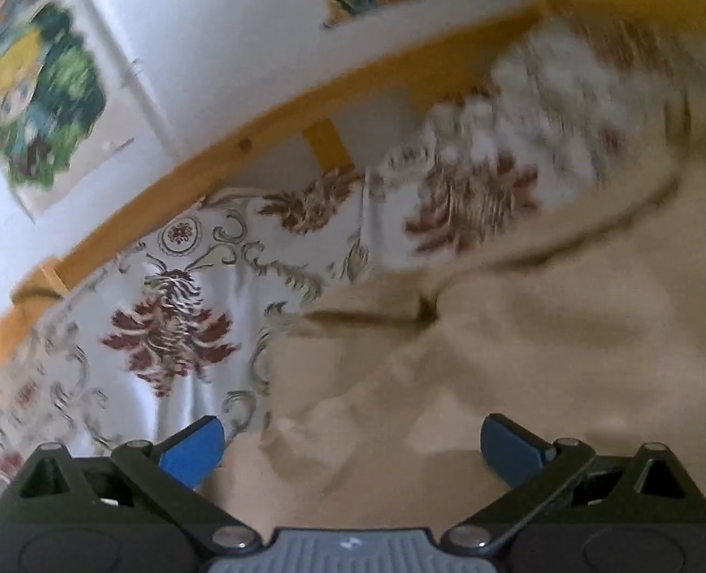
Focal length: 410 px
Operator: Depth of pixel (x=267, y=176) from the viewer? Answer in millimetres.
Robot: 596 mm
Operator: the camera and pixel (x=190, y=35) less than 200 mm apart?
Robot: No
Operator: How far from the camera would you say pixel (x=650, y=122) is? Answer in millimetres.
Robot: 322 mm
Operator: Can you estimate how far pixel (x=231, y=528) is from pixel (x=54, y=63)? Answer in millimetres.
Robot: 784 mm
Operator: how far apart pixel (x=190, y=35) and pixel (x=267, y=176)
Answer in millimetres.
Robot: 291 mm
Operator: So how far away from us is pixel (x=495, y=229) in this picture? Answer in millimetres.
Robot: 360 mm
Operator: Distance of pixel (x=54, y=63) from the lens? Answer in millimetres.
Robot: 472 mm
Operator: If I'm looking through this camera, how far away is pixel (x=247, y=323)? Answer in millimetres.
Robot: 401 mm
